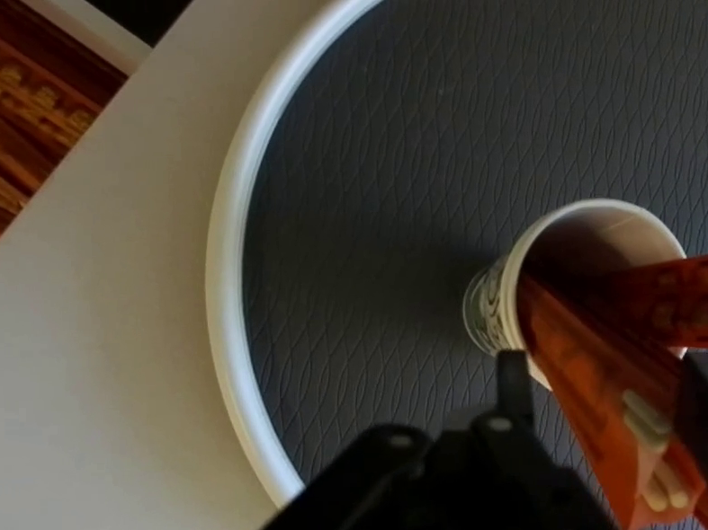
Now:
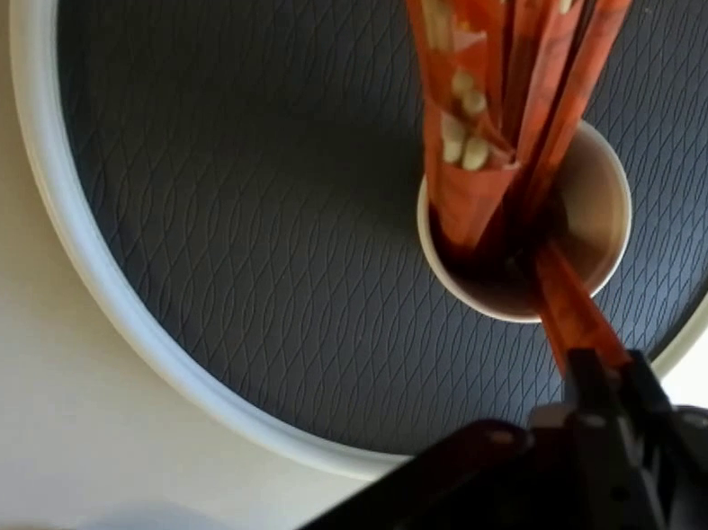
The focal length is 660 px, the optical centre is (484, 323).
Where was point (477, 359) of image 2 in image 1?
hidden
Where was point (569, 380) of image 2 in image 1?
on the gripper
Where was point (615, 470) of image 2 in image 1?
on the gripper
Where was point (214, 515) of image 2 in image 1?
out of view
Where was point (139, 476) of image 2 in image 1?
out of view
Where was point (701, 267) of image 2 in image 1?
out of view
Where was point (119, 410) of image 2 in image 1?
out of view
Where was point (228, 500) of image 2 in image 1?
out of view
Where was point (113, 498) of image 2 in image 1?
out of view
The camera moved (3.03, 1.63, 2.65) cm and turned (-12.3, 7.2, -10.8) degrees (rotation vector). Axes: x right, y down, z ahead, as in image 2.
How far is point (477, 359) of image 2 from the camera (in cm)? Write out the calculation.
Same point in image 1: hidden, so can't triangulate
Estimated depth ≈ 41.3 cm
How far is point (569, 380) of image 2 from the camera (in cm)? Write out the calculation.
Same point in image 1: it moves with the camera, so can't triangulate
Estimated depth ≈ 15.5 cm
